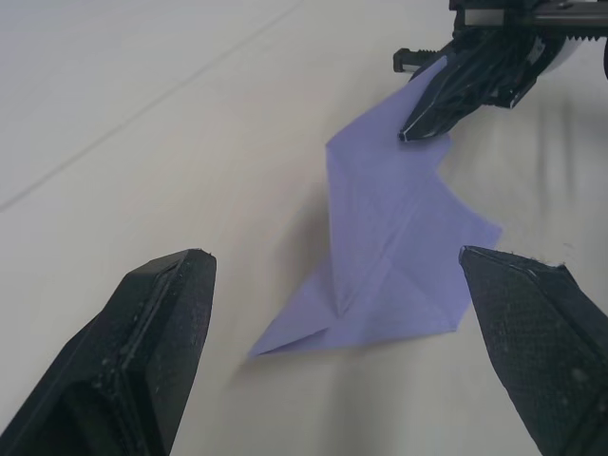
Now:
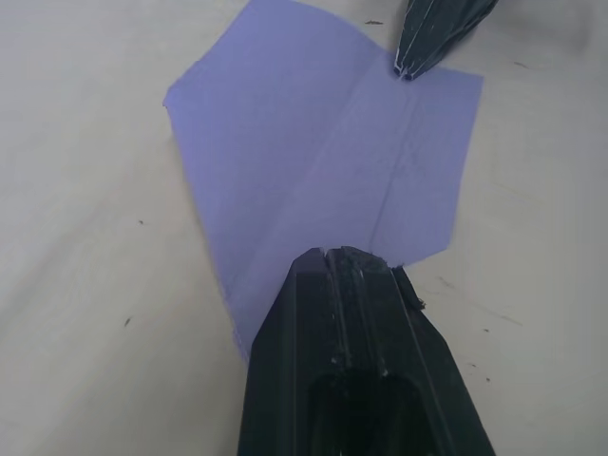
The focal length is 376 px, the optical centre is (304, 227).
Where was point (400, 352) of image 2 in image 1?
on the gripper
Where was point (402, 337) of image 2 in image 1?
on the gripper
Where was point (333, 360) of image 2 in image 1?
on the gripper
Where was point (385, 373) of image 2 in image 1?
on the gripper
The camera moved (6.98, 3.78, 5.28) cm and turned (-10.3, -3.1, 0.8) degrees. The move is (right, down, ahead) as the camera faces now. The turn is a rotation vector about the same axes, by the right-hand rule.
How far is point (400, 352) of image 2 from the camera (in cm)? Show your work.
In image 1: it moves with the camera, so can't triangulate
Depth ~ 5.8 cm
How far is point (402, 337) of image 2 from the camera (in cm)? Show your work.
In image 1: it moves with the camera, so can't triangulate
Depth ~ 6.0 cm
